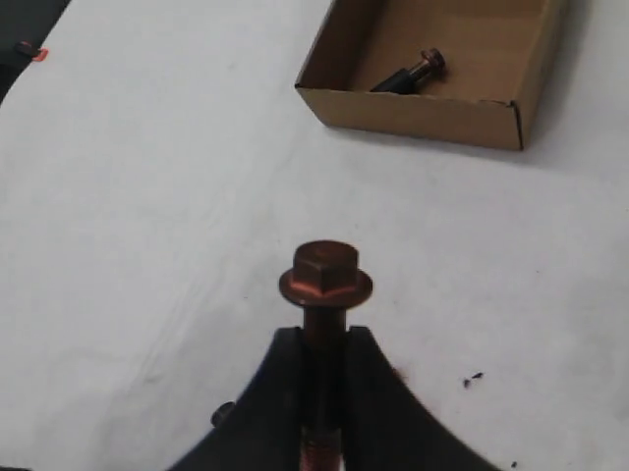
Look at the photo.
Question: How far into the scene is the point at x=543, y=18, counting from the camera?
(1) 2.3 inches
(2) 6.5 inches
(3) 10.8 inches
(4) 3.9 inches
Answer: 3

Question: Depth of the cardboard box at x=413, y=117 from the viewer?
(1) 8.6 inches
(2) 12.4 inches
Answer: 2

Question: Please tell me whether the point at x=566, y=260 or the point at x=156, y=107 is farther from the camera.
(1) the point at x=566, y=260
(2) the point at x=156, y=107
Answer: 2

